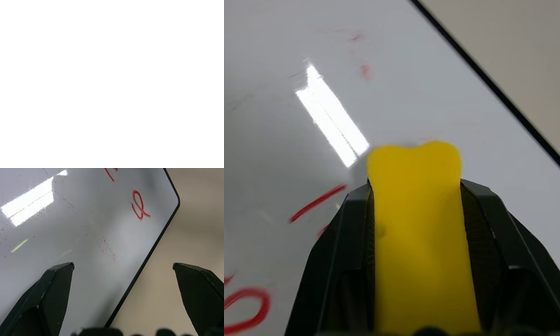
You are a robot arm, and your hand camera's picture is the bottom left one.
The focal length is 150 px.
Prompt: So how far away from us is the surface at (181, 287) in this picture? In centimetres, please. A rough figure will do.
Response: Looks like 10 cm.

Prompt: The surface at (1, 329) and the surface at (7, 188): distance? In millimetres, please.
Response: 88 mm or so.

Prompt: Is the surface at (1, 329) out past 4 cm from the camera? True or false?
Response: true

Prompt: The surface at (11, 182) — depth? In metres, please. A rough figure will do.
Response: Roughly 0.10 m.

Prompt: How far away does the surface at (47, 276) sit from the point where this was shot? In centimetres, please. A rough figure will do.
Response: Maybe 7 cm.

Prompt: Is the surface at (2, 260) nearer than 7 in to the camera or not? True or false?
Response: true

